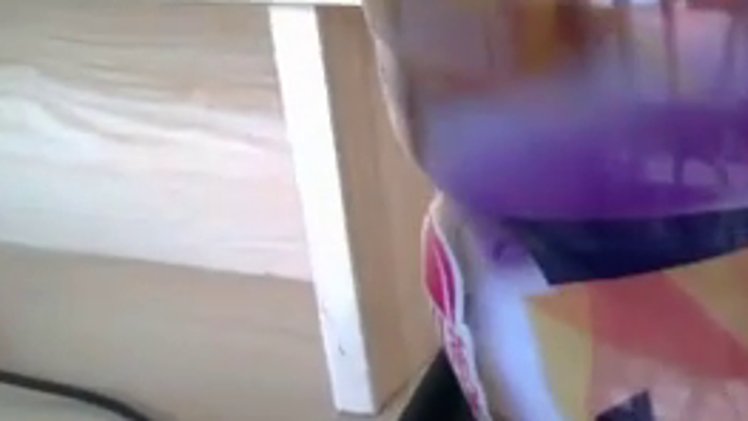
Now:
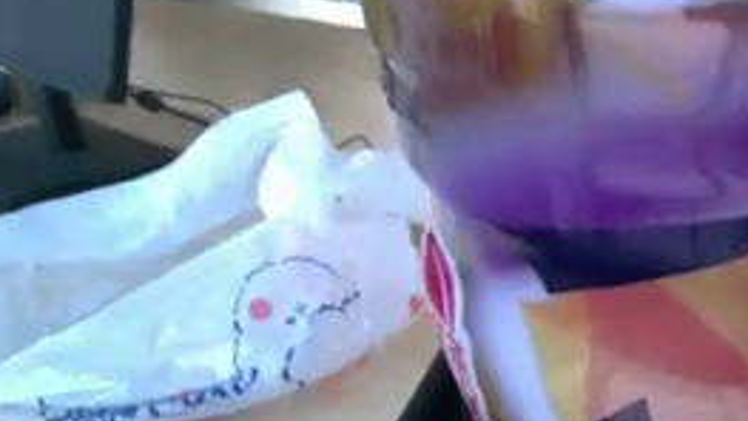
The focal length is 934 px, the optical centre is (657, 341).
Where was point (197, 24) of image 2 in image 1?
out of view
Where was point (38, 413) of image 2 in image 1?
out of view
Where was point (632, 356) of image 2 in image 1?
moved
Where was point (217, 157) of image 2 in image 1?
out of view
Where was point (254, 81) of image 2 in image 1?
out of view
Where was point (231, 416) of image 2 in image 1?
out of view
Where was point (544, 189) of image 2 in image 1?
on the gripper
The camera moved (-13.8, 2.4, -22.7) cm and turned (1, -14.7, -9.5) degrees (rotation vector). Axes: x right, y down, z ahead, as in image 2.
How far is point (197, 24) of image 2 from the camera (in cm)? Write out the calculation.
In image 1: out of view, so can't triangulate
Depth: about 101.7 cm
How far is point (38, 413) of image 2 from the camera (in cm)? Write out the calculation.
In image 1: out of view, so can't triangulate
Depth: about 47.4 cm
